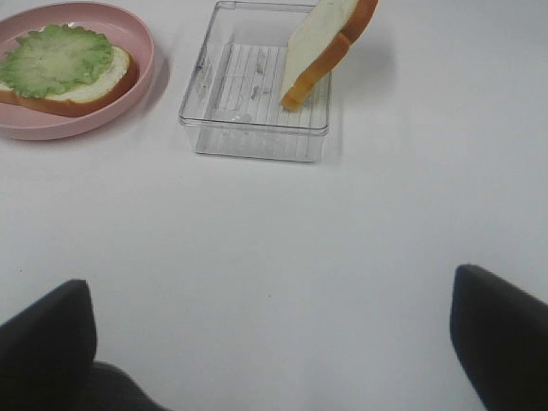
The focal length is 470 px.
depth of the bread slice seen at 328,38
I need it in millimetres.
415
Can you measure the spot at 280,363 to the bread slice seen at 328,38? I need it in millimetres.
273
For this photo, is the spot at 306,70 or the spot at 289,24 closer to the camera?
spot at 306,70
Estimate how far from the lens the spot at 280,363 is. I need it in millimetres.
334
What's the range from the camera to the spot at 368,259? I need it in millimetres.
379
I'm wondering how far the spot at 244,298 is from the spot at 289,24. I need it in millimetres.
317
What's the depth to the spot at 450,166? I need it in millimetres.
433
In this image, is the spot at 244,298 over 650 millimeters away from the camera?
No.
